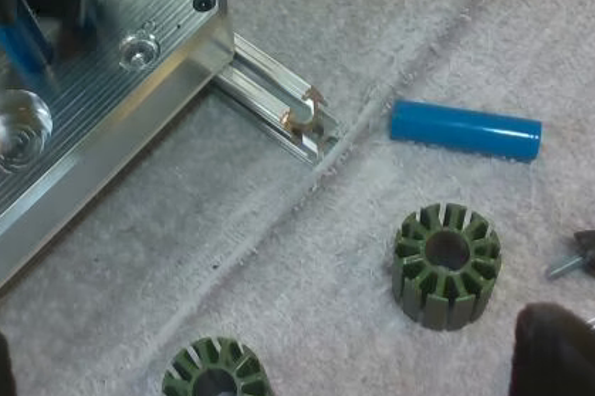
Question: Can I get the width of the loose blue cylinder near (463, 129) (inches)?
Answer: About 0.7 inches.

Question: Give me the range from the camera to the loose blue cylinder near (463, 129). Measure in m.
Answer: About 0.388 meters.

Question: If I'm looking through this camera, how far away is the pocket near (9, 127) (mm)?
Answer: About 368 millimeters.

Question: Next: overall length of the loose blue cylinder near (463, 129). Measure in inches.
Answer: About 2.5 inches.

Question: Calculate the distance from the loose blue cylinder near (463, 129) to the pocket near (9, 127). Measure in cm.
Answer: About 19.9 centimeters.

